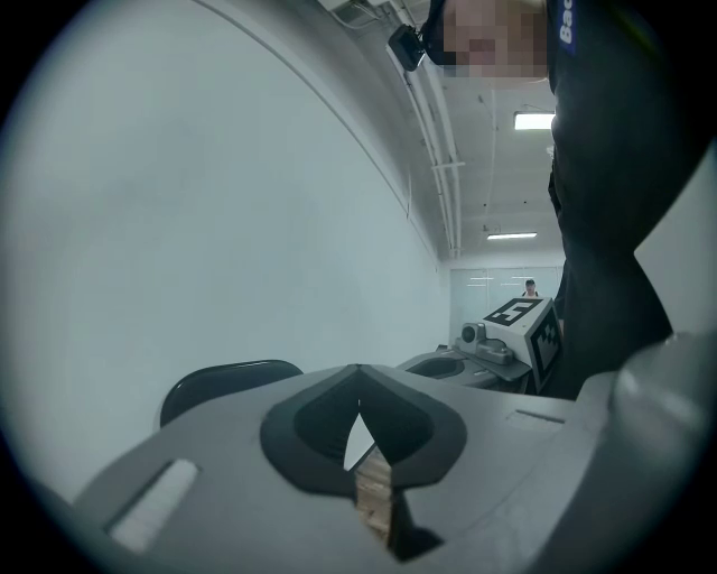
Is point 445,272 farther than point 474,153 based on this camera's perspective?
Yes

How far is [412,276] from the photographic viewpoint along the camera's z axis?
173.7 centimetres

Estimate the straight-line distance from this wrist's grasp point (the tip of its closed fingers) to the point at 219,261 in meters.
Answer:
0.393

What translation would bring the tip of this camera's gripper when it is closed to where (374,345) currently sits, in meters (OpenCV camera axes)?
(0.104, 0.341, 0.867)

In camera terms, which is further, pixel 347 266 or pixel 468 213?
pixel 468 213

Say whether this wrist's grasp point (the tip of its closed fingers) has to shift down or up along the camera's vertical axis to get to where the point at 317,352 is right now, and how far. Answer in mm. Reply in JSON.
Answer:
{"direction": "down", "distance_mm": 211}

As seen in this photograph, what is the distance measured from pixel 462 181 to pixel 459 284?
263.8 cm

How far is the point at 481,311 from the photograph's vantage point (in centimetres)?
370.9

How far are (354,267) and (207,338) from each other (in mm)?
629

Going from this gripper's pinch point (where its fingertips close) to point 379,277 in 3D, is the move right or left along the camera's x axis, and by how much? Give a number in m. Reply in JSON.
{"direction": "right", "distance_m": 0.134}

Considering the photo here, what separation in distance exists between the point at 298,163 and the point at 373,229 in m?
0.569

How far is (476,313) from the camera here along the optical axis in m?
3.765

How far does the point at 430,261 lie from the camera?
2.824 meters

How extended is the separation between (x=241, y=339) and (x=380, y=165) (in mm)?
1303

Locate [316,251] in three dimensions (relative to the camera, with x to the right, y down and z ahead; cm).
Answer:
(-14.2, -10.5, 59.0)

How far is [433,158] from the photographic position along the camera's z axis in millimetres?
1415

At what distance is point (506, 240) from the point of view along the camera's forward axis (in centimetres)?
351.8

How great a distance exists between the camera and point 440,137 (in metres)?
1.227

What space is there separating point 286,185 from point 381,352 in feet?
3.484

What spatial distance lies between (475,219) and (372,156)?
13.378ft

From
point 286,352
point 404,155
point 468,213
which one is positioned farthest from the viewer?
point 468,213

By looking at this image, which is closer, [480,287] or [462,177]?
[462,177]

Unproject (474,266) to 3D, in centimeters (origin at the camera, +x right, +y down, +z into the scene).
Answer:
(317.2, -39.0, 398.0)

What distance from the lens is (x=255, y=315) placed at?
398 millimetres

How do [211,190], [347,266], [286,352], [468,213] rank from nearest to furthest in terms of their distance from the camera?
[211,190]
[286,352]
[347,266]
[468,213]

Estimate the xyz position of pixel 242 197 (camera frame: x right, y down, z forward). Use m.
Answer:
(-0.290, -0.212, 0.357)

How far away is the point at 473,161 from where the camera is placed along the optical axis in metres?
2.112
